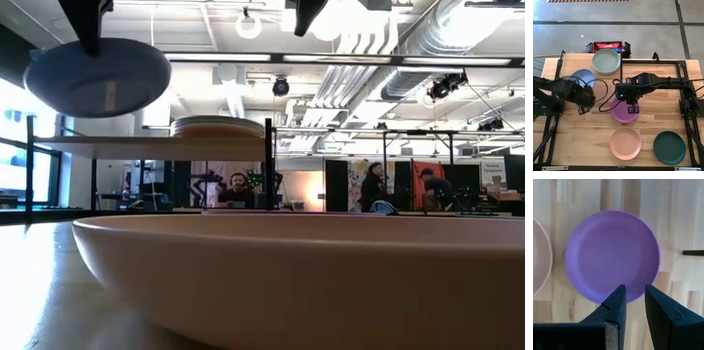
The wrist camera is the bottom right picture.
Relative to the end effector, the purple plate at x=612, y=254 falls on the left.
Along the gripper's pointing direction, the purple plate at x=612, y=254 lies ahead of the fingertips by 22.8 centimetres.
